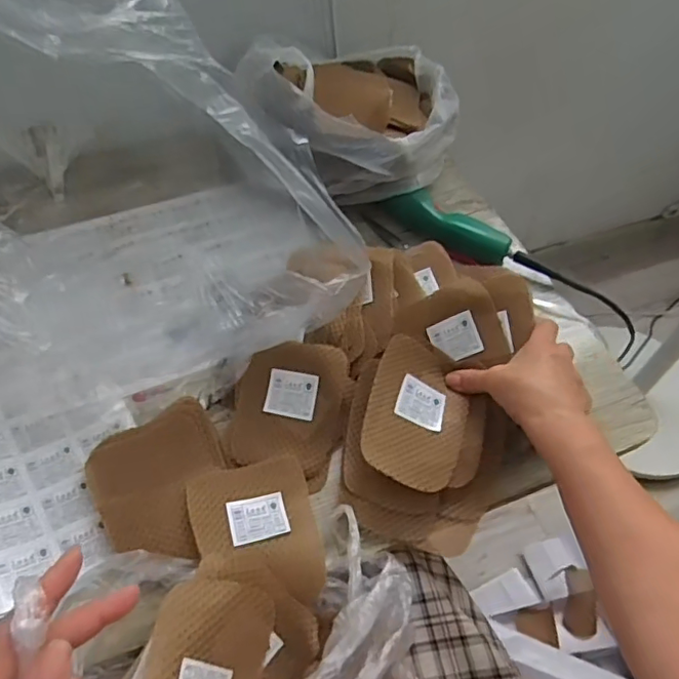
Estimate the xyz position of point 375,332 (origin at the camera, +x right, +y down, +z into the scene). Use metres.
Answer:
(0.034, -0.006, 0.546)

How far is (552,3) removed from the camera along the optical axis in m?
1.28

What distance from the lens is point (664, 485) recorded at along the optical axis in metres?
1.23

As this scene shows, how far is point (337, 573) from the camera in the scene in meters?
0.45

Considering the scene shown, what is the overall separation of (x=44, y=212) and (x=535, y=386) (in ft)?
1.96

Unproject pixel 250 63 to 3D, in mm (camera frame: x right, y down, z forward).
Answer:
(-98, -307, 645)

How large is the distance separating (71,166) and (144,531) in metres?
0.51

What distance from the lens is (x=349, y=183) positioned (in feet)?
2.25

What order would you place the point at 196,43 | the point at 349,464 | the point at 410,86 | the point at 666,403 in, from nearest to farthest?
1. the point at 196,43
2. the point at 349,464
3. the point at 410,86
4. the point at 666,403

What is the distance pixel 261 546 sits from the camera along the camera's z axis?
1.464 feet

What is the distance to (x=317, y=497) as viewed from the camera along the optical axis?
1.658ft

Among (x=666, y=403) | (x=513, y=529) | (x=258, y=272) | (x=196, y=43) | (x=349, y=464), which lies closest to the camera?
(x=196, y=43)

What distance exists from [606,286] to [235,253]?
101.9 cm

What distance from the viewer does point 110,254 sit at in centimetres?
66.9

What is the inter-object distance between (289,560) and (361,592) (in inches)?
2.30

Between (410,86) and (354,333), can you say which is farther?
(410,86)

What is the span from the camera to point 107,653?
1.312 feet

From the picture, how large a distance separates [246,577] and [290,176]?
0.32 m

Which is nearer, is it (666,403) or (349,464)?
(349,464)

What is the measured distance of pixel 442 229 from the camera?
0.70 m

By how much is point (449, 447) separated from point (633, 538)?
169mm

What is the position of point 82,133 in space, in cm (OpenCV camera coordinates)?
(-32.9, -26.4, 74.5)

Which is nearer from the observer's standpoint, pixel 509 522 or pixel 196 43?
pixel 196 43
